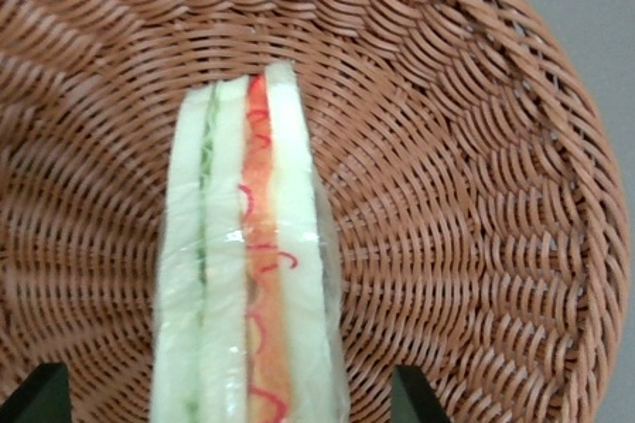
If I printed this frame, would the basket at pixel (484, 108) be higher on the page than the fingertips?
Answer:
yes
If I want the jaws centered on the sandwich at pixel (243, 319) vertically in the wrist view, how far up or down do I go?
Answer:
22 millimeters up
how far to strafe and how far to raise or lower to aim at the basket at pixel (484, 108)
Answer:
95 millimeters right and 78 millimeters up
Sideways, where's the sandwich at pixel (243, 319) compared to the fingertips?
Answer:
4 millimeters right
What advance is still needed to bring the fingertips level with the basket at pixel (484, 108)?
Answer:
66 millimeters
